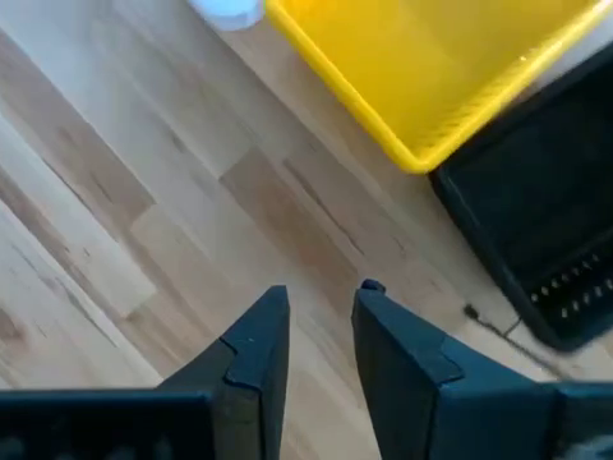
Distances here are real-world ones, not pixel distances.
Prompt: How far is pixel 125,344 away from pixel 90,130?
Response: 16.2 cm

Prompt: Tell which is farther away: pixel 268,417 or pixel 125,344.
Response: Pixel 125,344

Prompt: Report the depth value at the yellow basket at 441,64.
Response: 30.2 cm

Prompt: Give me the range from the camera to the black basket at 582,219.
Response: 31.6 cm

